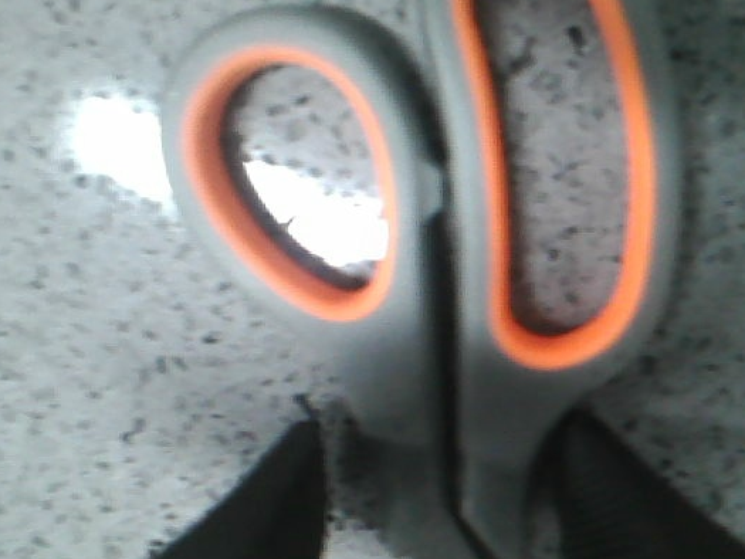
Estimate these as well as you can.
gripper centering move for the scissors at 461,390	1 millimeter to the right, 14 millimeters up
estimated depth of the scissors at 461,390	114 millimeters
